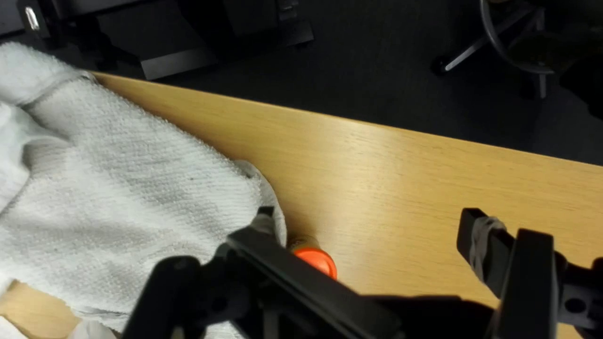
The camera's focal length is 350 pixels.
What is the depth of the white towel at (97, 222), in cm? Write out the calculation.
True size ≈ 18.5 cm
Edge pixels: (57, 296), (156, 117)
Size in the image = √((156 - 57)² + (296 - 117)²) = 205 px
Distance = focal length × true size / size in the image = 350 × 18.5 / 205 = 31.6 cm
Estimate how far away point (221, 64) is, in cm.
125.4
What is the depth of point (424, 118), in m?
1.363
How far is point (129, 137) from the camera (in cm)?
31.3
